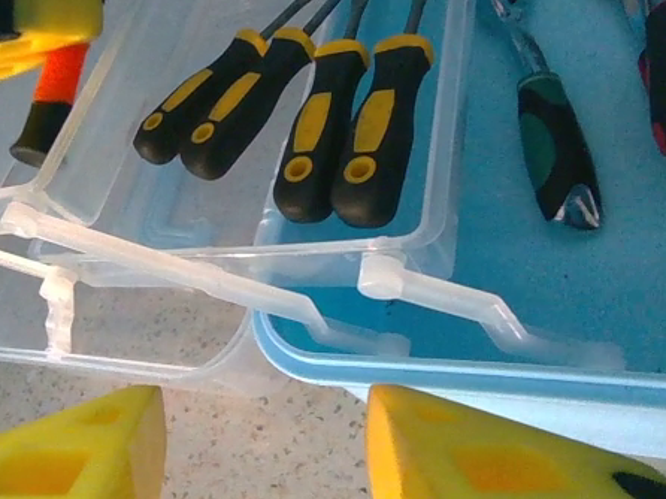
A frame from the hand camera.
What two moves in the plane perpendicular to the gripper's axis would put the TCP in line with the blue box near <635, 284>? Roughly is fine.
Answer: right by 12 cm; down by 3 cm
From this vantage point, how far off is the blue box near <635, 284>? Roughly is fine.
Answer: 18 cm
